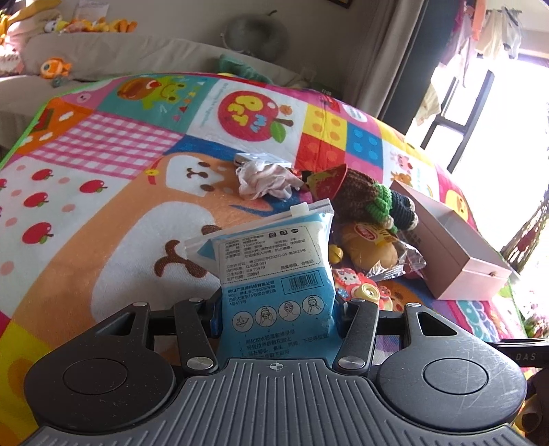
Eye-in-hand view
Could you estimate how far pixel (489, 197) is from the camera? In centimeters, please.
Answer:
186.6
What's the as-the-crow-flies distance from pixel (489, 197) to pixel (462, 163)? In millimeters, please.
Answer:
542
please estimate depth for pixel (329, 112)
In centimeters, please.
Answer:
52.0
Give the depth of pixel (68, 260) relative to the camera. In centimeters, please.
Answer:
13.2
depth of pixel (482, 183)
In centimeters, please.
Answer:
195.9
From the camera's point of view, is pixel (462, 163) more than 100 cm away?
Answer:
yes
